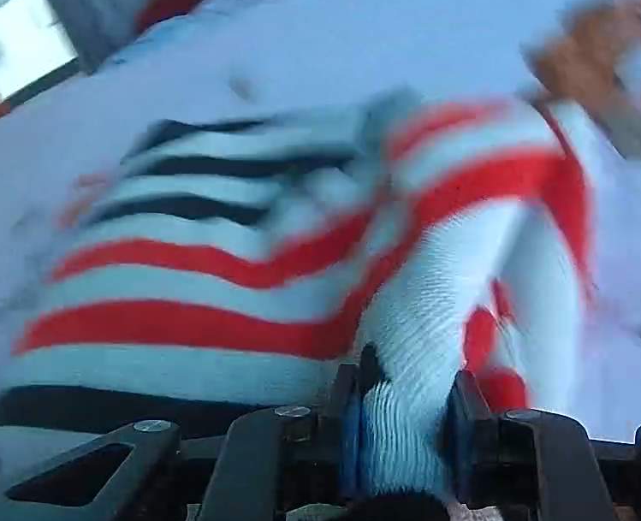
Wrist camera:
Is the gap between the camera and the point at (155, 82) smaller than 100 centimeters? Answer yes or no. yes
